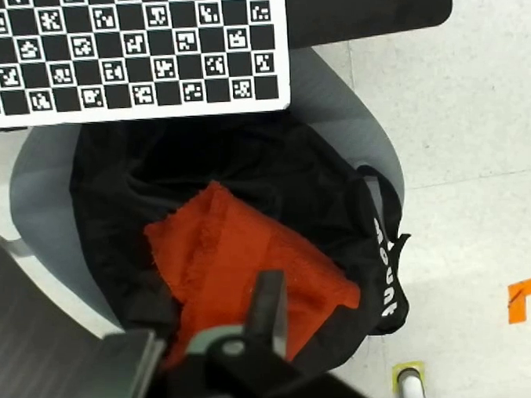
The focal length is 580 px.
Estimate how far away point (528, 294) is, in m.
1.571
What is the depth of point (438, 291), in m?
1.531
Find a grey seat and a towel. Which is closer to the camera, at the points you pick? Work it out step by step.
Grey seat: at (41, 198), depth ≈ 76.5 cm
Towel: at (225, 244), depth ≈ 59.5 cm
Depths: 59.5 < 76.5
Closer to the camera: towel
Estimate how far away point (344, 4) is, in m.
0.534
